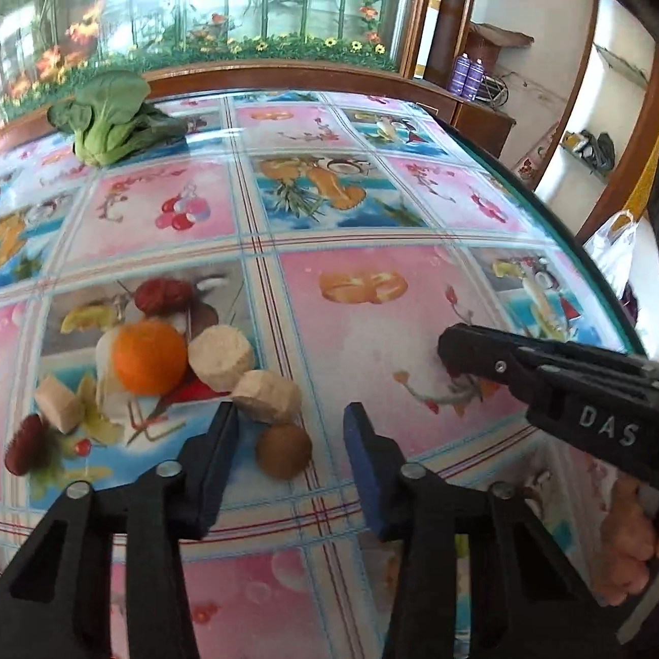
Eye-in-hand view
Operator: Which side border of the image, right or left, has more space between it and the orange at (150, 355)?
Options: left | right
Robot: right
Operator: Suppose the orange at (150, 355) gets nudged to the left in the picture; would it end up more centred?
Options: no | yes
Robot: no
